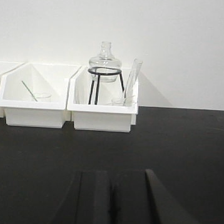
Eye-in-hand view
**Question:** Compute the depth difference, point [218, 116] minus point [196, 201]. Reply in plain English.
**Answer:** Compared with point [196, 201], point [218, 116] is farther from the lens by 40.7cm.

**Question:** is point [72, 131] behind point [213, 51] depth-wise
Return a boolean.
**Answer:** False

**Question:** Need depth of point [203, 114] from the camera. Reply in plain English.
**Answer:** From the lens, point [203, 114] is about 89.4cm away.

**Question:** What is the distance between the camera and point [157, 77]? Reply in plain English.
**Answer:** The camera is separated from point [157, 77] by 95.0cm.

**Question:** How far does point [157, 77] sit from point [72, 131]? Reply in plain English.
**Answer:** The distance separating point [72, 131] and point [157, 77] is roughly 35.4cm.

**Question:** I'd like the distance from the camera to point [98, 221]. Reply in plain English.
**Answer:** The camera is separated from point [98, 221] by 8.5cm.

